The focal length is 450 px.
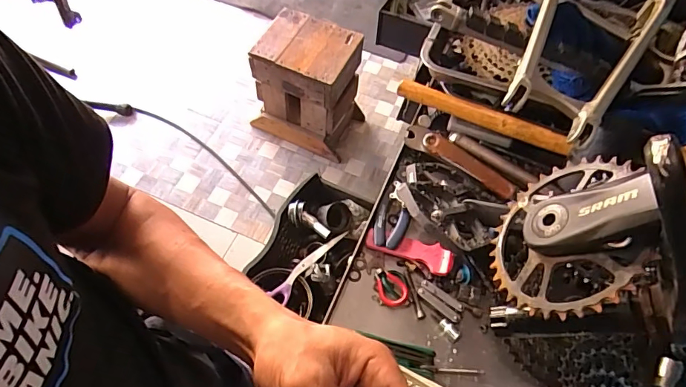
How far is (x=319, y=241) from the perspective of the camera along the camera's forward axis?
2.342 feet

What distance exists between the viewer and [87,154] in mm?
327

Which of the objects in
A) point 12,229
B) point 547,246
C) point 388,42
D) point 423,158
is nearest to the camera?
point 12,229

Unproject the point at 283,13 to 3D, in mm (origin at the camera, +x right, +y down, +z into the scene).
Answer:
(-201, -609, 1524)

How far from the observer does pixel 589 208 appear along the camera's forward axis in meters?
0.326

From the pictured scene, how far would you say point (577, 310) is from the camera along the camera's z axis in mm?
323

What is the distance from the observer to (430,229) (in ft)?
1.692

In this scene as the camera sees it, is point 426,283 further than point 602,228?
Yes

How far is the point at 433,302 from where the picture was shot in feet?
1.900

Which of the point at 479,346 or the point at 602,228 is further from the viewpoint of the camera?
the point at 479,346

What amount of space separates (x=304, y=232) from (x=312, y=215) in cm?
3.0

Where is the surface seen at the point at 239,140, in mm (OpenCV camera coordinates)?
(-404, -205, 1731)

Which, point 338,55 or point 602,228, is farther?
point 338,55

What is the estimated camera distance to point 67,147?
30.2 cm

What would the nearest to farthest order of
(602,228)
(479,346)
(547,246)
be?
(602,228) < (547,246) < (479,346)

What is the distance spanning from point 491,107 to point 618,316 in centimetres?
42.5

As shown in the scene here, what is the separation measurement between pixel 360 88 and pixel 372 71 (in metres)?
0.183

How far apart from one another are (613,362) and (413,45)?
99.5cm

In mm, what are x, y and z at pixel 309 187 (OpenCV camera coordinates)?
(-55, -10, 728)

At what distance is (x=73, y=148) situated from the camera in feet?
1.013

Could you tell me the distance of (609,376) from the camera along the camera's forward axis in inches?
20.88

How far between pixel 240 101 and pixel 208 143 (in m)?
0.255

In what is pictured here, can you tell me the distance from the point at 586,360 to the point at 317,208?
426mm
